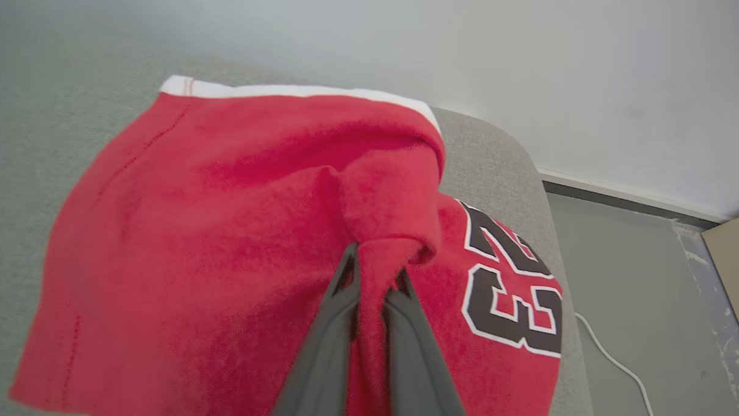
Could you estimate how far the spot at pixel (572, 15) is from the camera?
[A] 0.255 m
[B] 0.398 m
B

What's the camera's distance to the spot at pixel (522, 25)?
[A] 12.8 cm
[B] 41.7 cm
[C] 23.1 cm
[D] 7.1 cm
B

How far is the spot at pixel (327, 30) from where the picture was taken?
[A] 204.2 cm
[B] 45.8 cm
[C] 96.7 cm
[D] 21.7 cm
B

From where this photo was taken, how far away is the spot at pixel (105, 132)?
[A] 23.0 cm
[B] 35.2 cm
A

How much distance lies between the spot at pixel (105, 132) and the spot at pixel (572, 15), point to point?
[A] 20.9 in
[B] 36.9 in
A

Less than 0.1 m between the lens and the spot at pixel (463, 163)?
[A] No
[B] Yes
A

